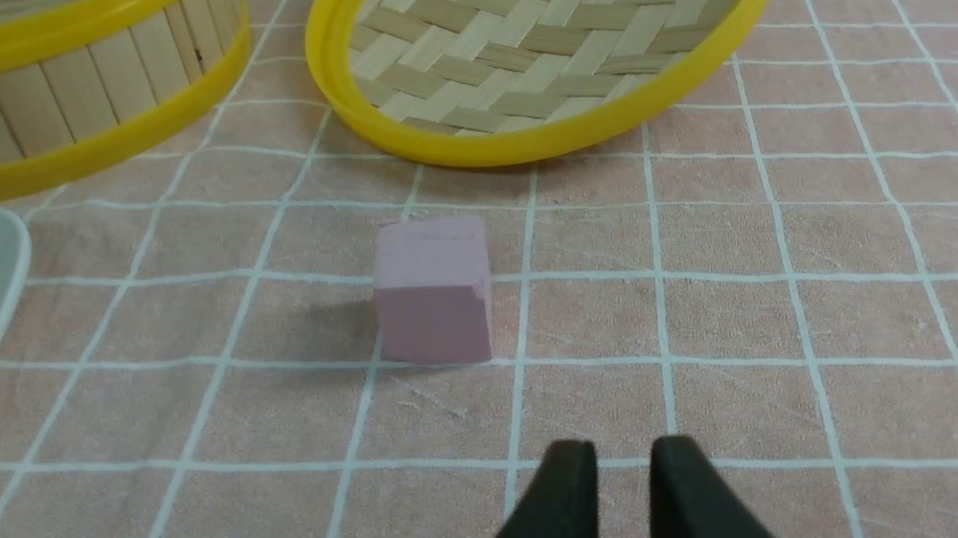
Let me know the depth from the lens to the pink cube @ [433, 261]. 27.2 cm
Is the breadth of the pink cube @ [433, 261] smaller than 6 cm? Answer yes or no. yes
